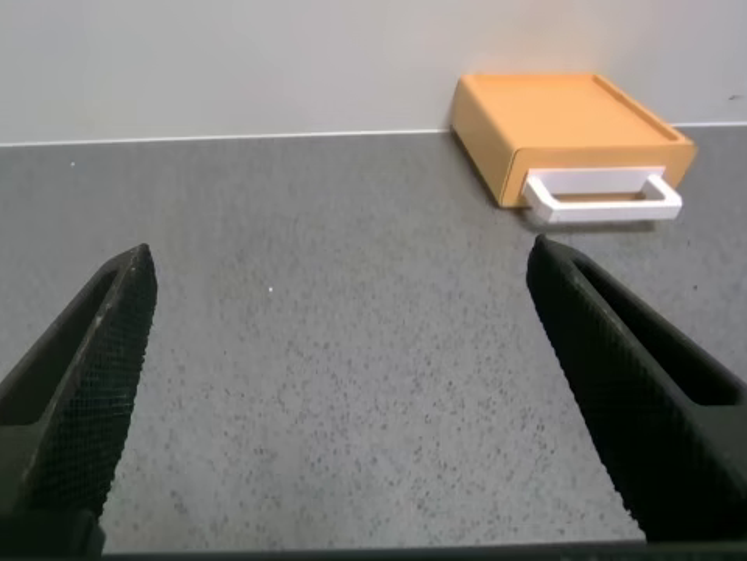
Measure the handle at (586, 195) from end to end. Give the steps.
Real span ≈ 15.3 cm
Edges: (525, 195), (679, 195)
Span in pixels = 679 - 525 = 154 px
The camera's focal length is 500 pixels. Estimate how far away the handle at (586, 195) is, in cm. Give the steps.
Depth = focal length · real span / span in pixels = 500 · 15.3 / 154 = 49.7 cm
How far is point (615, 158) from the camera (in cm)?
52.6
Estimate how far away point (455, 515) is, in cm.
31.6
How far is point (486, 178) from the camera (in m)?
0.59
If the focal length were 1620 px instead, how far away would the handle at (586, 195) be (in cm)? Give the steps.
Depth = focal length · real span / span in pixels = 1620 · 15.3 / 154 = 160.9 cm
